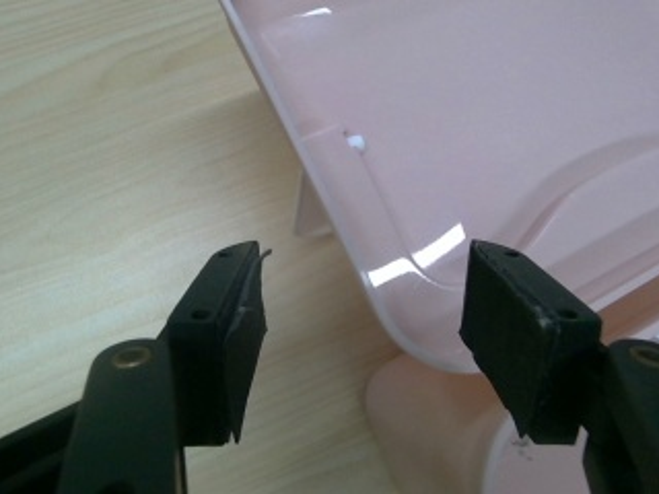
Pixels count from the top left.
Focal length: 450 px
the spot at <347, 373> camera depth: 23 cm
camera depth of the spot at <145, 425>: 5 cm
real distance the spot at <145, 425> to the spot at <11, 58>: 24 cm
